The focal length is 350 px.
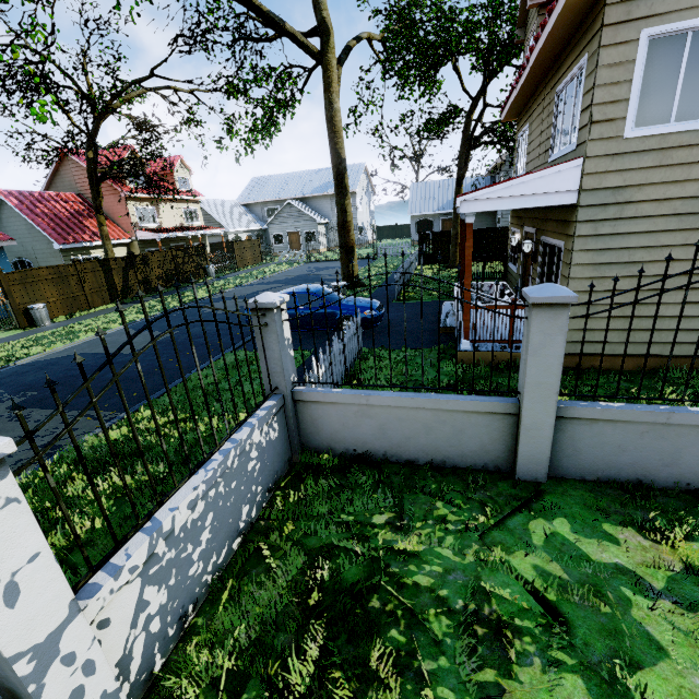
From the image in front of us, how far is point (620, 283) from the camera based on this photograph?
6.34 m

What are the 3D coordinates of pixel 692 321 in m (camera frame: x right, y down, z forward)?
(6.15, -0.50, 6.25)

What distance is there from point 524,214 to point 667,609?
10313mm

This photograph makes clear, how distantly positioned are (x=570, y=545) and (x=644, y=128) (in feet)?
20.8

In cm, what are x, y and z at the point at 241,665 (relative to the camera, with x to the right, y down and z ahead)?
(-83, 245, 270)

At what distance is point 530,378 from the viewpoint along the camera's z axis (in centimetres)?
387

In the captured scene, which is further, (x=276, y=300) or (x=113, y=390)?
(x=113, y=390)

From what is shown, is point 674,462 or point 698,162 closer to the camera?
point 674,462

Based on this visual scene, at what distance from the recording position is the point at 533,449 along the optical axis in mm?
4156

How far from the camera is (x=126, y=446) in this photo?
5824 mm

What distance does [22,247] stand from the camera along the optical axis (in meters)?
22.2

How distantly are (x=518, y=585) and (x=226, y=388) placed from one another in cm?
658

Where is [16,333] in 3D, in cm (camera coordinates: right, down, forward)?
(-1407, -67, 1479)

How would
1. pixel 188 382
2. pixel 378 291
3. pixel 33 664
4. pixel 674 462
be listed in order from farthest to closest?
pixel 378 291
pixel 188 382
pixel 674 462
pixel 33 664

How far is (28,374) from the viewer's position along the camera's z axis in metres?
10.3

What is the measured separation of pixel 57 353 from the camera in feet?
39.6

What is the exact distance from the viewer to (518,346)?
7504 mm

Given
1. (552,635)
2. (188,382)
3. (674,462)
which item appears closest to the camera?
(552,635)

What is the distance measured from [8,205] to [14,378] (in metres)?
18.6

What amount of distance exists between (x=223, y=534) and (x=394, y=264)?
23.9 m

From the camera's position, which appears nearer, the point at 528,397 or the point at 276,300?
the point at 528,397

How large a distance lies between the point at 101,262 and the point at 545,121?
21.0 meters

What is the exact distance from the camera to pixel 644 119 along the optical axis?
5.52m
